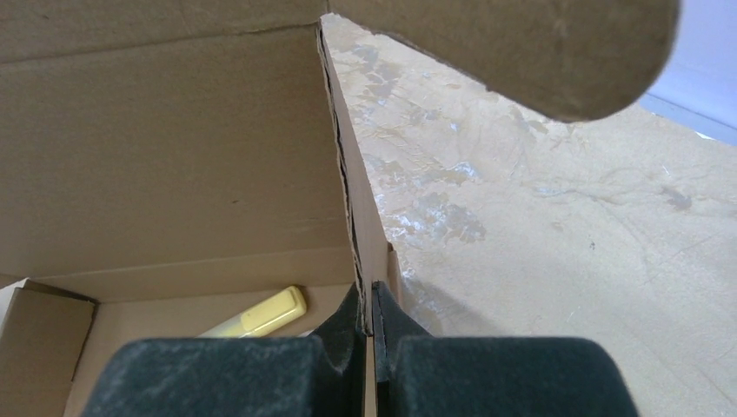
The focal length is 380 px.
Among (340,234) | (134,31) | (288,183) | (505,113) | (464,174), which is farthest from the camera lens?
(505,113)

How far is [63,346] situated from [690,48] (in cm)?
54.8

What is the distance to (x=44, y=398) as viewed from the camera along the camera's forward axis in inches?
10.63

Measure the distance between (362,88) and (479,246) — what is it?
0.199 metres

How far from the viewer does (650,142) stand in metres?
0.313

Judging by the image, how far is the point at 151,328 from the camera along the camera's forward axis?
11.65 inches

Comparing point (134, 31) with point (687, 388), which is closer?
point (134, 31)

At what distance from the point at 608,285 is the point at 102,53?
12.08 inches

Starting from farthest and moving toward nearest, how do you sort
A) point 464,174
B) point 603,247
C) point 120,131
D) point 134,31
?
1. point 464,174
2. point 603,247
3. point 120,131
4. point 134,31

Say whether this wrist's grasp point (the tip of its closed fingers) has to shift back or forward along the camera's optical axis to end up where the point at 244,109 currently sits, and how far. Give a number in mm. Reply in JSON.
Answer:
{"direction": "back", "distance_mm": 34}

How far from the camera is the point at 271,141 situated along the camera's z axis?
129mm

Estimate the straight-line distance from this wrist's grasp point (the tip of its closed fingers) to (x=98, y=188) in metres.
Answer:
0.118

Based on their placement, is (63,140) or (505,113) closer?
(63,140)

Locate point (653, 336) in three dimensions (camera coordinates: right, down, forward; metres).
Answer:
(0.186, 0.082, 0.250)

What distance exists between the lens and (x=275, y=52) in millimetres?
95

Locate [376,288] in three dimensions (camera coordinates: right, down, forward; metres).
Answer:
(0.000, 0.026, 0.130)

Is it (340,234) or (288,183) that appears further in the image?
(340,234)

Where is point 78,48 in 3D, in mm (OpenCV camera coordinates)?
(-75, -42, 94)

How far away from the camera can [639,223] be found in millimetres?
284

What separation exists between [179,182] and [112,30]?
7.2 cm

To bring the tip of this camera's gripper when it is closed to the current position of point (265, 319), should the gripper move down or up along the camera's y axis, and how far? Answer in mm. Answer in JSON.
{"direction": "down", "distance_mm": 50}

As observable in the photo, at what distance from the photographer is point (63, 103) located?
0.110 meters

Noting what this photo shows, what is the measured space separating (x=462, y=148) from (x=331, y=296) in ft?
0.560

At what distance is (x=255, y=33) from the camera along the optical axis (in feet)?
0.295

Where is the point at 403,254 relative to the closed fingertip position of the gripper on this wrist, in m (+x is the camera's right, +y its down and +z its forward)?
(0.024, 0.006, 0.149)

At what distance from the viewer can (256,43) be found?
92 mm
